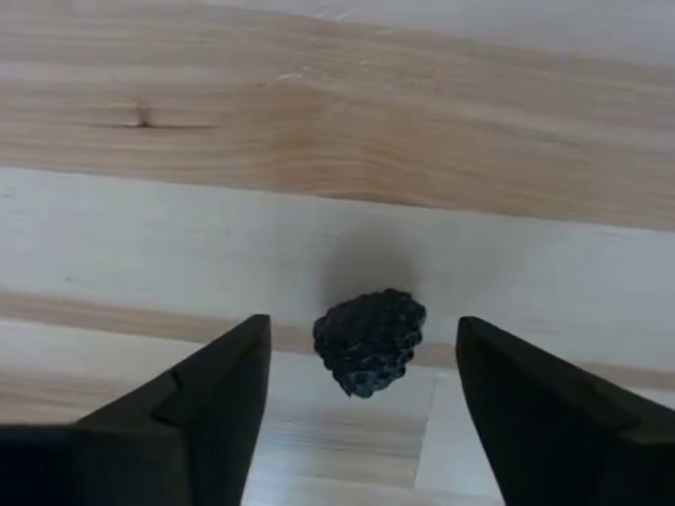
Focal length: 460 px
**Question:** I need to know which is nearer the camera, the spot at pixel (225, 137) or the spot at pixel (443, 460).
A. the spot at pixel (443, 460) B. the spot at pixel (225, 137)
**Answer:** B

**Question:** depth of the small dark bumpy fruit seen at (370, 340)
A. 2.2 in B. 4.0 in
**Answer:** B

**Question:** Compute the depth of the spot at pixel (623, 93) in camera coordinates.
A. 2.5 in B. 1.6 in C. 6.4 in D. 4.0 in
**Answer:** D

**Question:** Estimate the distance from the camera to the spot at pixel (453, 62).
A. 7.6 in B. 2.0 in C. 3.9 in
**Answer:** C

**Question:** Could you work out the distance between the small dark bumpy fruit seen at (370, 340) and the spot at pixel (364, 256)?
A. 1.9 in B. 0.4 in C. 0.2 in D. 0.9 in
**Answer:** D

**Question:** Tell me the distance between the camera and the spot at pixel (35, 484).
A. 2.4 in B. 1.4 in C. 0.5 in D. 0.8 in
**Answer:** B

**Question:** What is the depth value of the spot at pixel (322, 183)?
A. 3.1 in B. 4.3 in
**Answer:** B

**Question:** What depth would a depth sensor at the camera report for the spot at pixel (364, 256)?
A. 2.9 in B. 4.6 in C. 7.2 in D. 11.5 in
**Answer:** B

